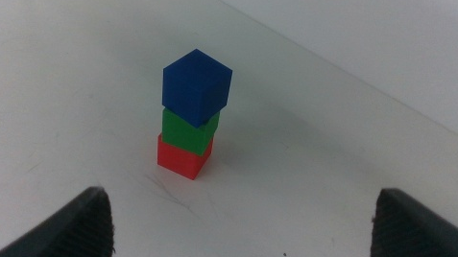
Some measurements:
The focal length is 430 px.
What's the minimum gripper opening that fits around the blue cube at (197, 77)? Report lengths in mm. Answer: 73 millimetres
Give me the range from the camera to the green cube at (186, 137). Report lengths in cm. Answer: 47.6 centimetres
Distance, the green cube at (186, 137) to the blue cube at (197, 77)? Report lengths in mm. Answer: 81 millimetres
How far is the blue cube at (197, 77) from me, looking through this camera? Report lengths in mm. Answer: 427 millimetres
